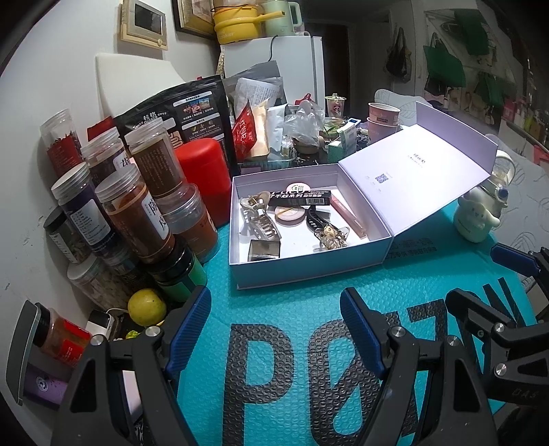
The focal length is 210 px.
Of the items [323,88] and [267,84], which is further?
[323,88]

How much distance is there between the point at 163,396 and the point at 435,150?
46.0 centimetres

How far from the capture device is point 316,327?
24.1cm

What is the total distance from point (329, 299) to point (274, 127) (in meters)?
0.41

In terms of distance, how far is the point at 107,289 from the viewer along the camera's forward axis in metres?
0.25

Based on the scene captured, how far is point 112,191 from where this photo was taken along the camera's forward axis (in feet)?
0.55

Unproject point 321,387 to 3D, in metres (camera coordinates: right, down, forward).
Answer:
(0.054, 0.173, 0.184)

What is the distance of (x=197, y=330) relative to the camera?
93 mm

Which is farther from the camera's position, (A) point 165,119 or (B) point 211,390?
(A) point 165,119

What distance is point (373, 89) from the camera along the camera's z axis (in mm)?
2251

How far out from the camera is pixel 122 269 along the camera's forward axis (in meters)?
0.23

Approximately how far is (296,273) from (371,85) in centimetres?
324.4

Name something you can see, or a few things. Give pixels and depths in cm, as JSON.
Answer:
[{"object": "gold ornamented clip", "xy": [331, 236], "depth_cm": 29.3}, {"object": "yellow-green fruit", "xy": [147, 306], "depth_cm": 23.5}, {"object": "pale box", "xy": [308, 264], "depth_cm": 26.8}, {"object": "round compact", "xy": [292, 215], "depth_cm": 37.0}, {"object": "teal mat", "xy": [274, 292], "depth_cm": 28.6}, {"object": "pink stick", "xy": [347, 214], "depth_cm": 36.1}]

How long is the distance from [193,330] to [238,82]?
70.3cm

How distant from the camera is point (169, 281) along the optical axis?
25.0 centimetres

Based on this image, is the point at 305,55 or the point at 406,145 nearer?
the point at 406,145

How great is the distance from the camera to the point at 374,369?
0.203 ft

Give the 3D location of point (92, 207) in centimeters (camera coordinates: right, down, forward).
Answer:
(-21.5, -2.9, 18.1)
